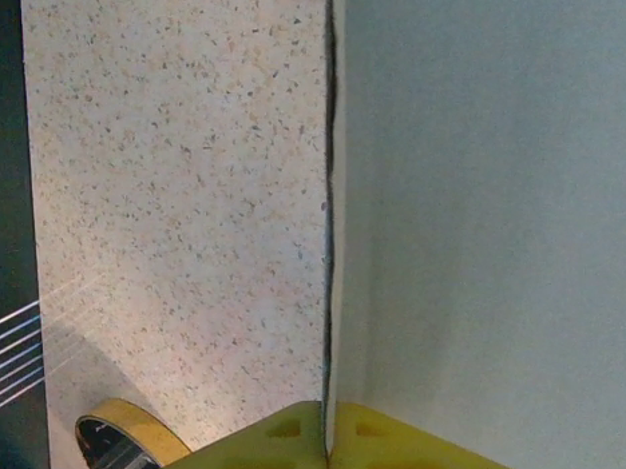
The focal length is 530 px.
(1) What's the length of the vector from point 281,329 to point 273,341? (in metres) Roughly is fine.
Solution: 0.01 m
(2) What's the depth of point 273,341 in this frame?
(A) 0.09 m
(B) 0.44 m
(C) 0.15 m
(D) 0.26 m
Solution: D
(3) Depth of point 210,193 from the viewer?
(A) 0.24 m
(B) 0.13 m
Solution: A
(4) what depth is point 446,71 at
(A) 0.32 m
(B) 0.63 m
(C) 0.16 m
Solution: C
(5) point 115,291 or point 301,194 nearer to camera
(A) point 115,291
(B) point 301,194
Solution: B
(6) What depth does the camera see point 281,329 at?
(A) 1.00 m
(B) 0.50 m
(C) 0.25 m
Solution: C
